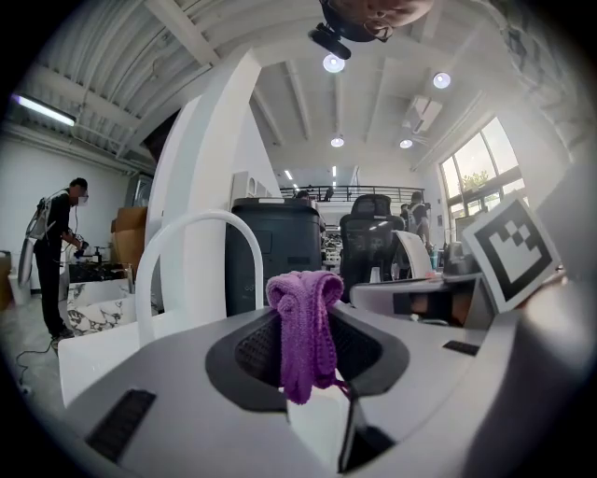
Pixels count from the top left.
Please report the distance between the lens and the surface at <181, 307>. Answer: around 44.9 centimeters
The surface at <417, 147> is how far from the camera? Answer: around 443.8 centimeters
camera-to-surface at <370, 169> minus camera-to-surface at <191, 157>? Answer: around 490.7 centimeters
Of the two, the surface at <271, 263> and the surface at <357, 263>, which one is farther back? Answer: the surface at <357, 263>
what is distance of the surface at <359, 210> to the camera Answer: around 94.5 centimeters
Give me the direct distance from the surface at <181, 307> to the surface at <370, 169>. Answer: around 687.5 centimeters
